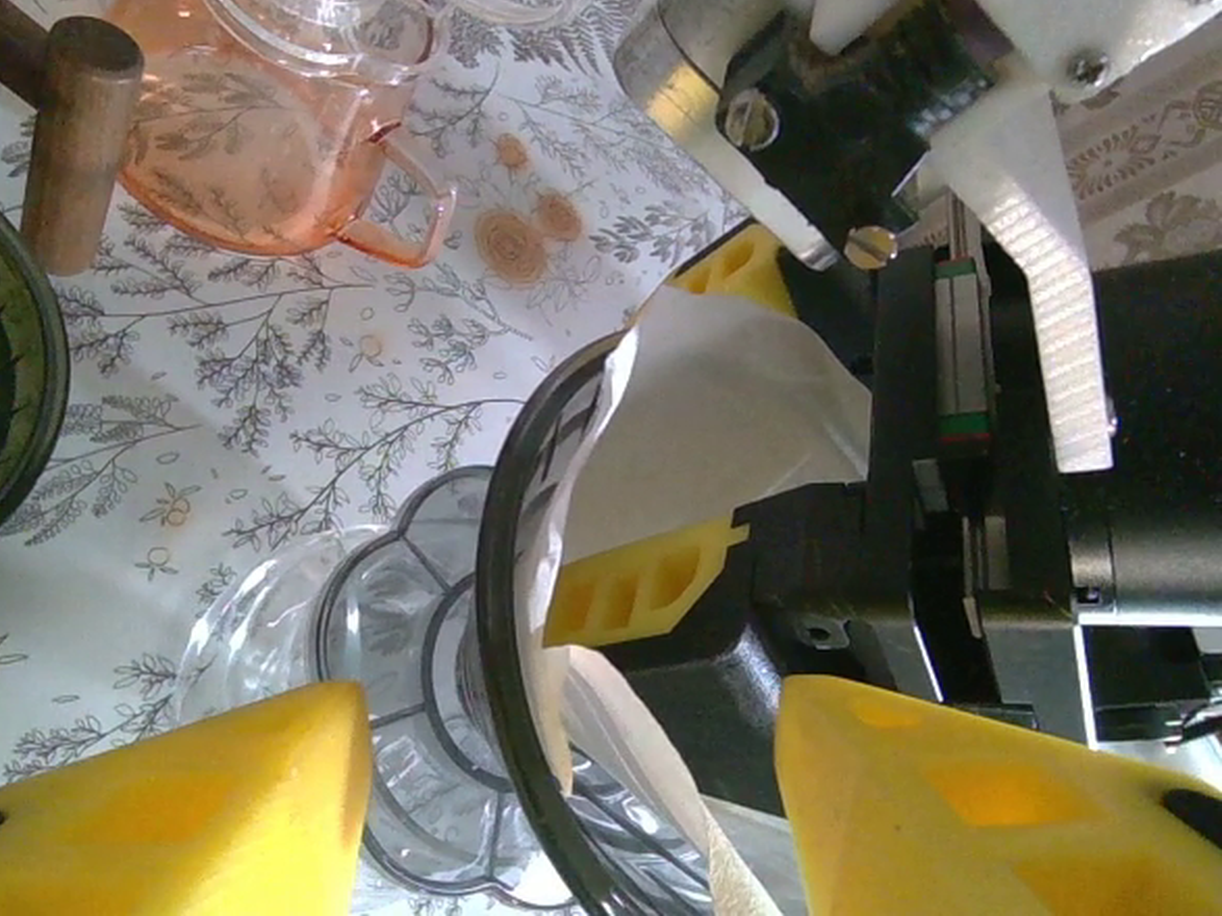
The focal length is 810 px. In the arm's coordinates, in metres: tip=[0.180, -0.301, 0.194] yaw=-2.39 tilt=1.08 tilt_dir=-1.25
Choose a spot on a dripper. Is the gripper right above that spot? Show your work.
Dripper: pixel (436, 752)
Where the gripper would land: (520, 724)
Offset right in the image: about 0.027 m (as if seen from straight overhead; perspective puts the point's pixel left of the landing spot)
Offset up in the image: about 0.002 m
Image right, in the arm's axes = (cos(yaw), sin(yaw)) = (cos(-2.39), sin(-2.39)) = (-0.731, -0.683)
Image up, in the arm's axes = (-sin(yaw), cos(yaw)) = (0.683, -0.731)
Move = offset right * image right + offset up * image up = 0.027 * (-0.731, -0.683) + 0.002 * (0.683, -0.731) = (-0.018, -0.020) m
Goal = tip + move = (0.180, -0.301) + (-0.018, -0.020) = (0.162, -0.321) m
Distance to move = sqrt((-0.018)^2 + (-0.020)^2) = 0.027 m
Lined up (within 0.02 m)? 0.027 >= 0.02, so no
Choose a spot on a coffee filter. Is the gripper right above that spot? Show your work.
Coffee filter: pixel (713, 440)
Where the gripper would land: (520, 724)
Offset right in the image: about 0.042 m
Offset up in the image: about 0.052 m
Image right, in the arm's axes = (cos(yaw), sin(yaw)) = (cos(-2.39), sin(-2.39)) = (-0.731, -0.683)
Image up, in the arm's axes = (-sin(yaw), cos(yaw)) = (0.683, -0.731)
Move = offset right * image right + offset up * image up = 0.042 * (-0.731, -0.683) + 0.052 * (0.683, -0.731) = (0.005, -0.067) m
Goal = tip + move = (0.180, -0.301) + (0.005, -0.067) = (0.185, -0.368) m
Distance to move = sqrt(0.005^2 + (-0.067)^2) = 0.067 m
Lined up (within 0.02 m)? 0.067 >= 0.02, so no
